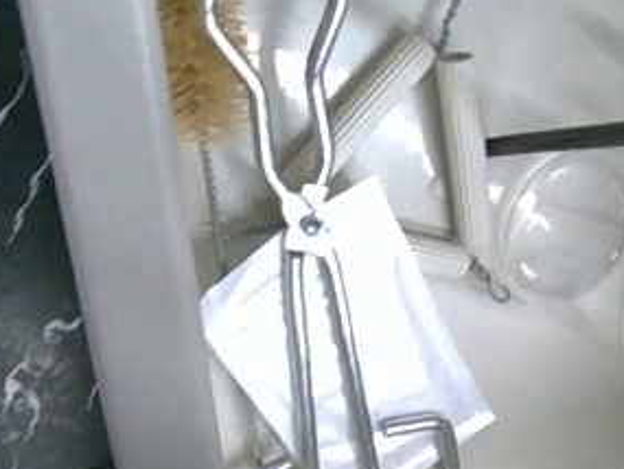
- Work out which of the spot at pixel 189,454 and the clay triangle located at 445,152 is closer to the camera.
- The spot at pixel 189,454
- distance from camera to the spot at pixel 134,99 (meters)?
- 0.102 m
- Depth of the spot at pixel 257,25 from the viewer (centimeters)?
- 24.4 cm
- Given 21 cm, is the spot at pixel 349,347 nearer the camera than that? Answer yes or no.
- No
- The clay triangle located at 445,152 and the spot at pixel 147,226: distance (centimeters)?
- 16.6 cm
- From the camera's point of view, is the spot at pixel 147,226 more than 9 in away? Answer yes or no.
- No
